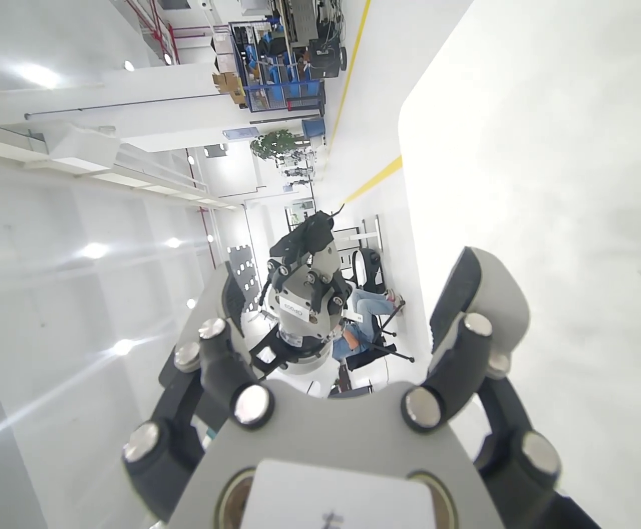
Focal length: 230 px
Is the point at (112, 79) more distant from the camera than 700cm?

no

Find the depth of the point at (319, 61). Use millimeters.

3171mm, roughly.

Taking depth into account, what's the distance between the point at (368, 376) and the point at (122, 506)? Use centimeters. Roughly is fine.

About 416cm, straight-line.

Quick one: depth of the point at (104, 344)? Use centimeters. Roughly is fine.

Looks like 366cm.

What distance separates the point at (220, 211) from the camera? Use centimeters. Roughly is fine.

That's 730cm.

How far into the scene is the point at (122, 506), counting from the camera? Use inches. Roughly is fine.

129in from the camera.

